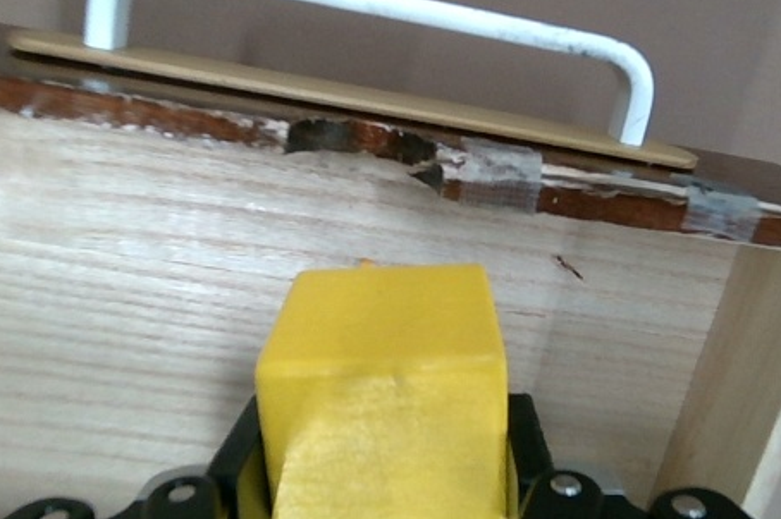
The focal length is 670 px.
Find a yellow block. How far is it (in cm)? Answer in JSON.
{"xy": [382, 365], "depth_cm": 13.3}
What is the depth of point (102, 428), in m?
0.25
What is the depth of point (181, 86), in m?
0.17
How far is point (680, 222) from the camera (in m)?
0.17
